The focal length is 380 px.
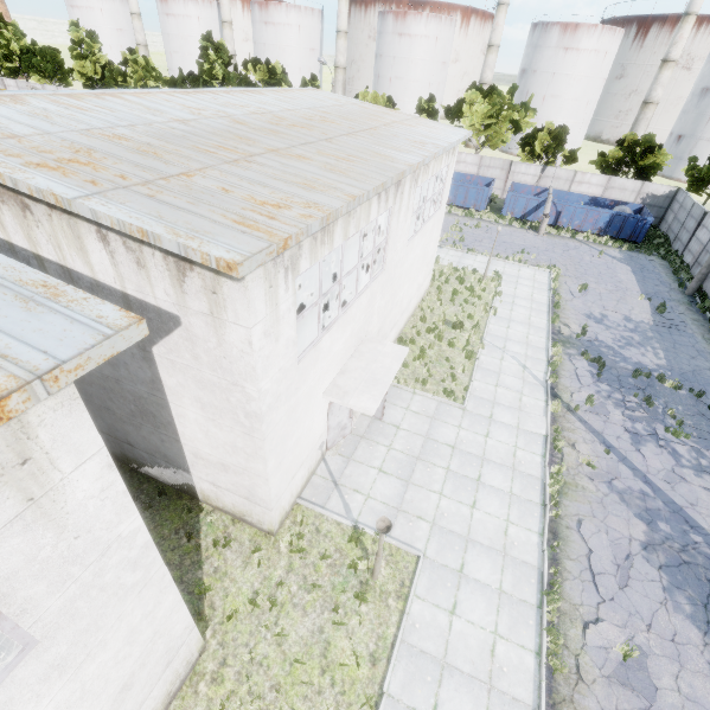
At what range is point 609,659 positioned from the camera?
27.8 ft

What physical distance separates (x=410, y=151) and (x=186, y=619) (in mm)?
13052

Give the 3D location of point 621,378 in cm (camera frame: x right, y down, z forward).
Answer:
(1200, 105, 1671)

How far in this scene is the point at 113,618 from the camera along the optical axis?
17.0ft

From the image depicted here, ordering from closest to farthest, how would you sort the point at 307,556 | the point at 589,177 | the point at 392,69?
the point at 307,556 < the point at 589,177 < the point at 392,69

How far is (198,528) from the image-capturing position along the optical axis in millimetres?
10296

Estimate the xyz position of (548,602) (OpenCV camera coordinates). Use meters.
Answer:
(4.75, 6.06, 9.22)

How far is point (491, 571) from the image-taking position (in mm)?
9844

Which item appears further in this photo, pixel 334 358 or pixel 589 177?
pixel 589 177

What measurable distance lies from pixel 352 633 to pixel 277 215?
8972 millimetres

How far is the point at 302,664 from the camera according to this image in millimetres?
8139

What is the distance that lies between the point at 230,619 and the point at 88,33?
73865 millimetres

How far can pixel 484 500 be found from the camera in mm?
11464

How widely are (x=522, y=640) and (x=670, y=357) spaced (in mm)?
16548

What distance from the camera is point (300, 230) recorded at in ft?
19.1

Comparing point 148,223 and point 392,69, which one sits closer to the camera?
point 148,223

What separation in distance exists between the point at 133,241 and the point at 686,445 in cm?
1828

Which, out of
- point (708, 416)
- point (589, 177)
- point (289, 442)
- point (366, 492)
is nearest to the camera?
point (289, 442)

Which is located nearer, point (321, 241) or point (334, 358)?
point (321, 241)

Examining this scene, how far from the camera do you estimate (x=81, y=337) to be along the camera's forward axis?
334 cm

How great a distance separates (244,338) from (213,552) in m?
6.61

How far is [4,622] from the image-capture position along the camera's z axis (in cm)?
382

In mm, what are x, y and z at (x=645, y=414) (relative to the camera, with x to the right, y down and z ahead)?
(11678, 2364, 14925)
